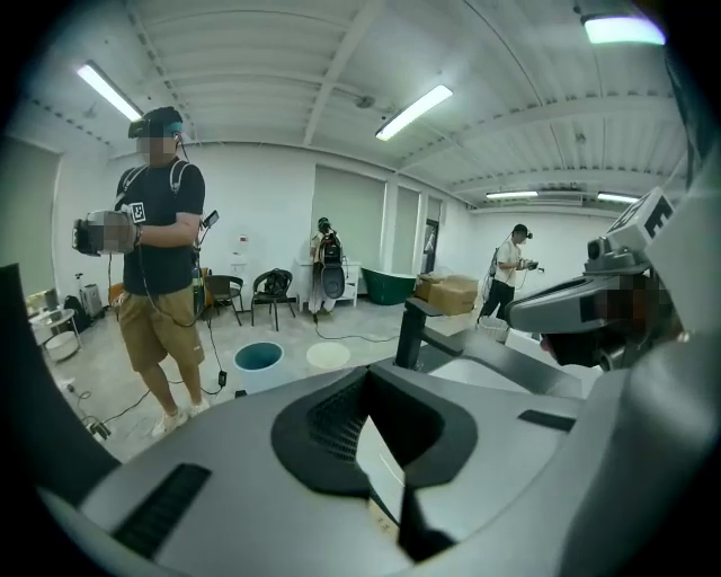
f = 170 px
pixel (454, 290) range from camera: 2.623 meters
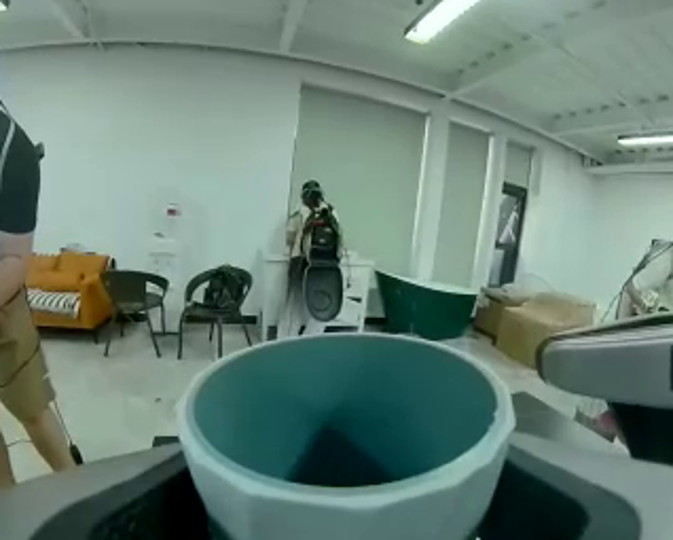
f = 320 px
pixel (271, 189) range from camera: 2.896 meters
